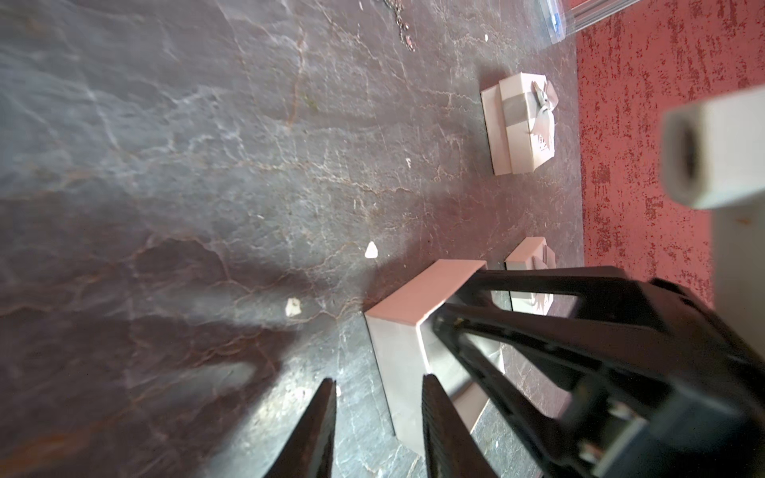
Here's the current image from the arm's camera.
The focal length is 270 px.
For a two-finger grasp, how wide is the box at 519,105?
Answer: Roughly 63 millimeters.
Compute the depth of the box at 519,105 in camera coordinates.
Answer: Roughly 223 millimeters.
